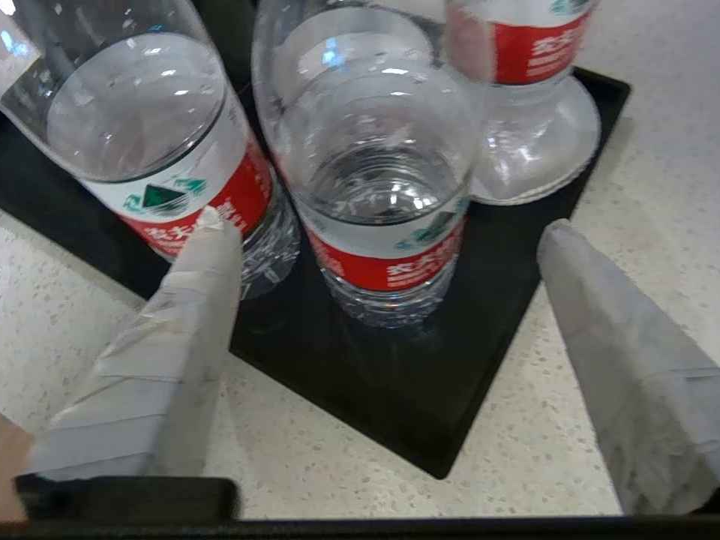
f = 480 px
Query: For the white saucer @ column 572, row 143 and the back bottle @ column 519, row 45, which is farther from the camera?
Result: The white saucer.
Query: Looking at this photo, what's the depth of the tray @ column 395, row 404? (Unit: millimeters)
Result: About 234 mm.
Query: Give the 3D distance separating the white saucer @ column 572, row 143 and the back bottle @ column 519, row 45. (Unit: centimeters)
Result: About 8.3 cm.
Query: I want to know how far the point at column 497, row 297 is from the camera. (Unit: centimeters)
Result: About 24.9 cm.
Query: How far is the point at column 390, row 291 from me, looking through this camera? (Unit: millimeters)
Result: About 200 mm.
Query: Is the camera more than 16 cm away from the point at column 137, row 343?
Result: No.
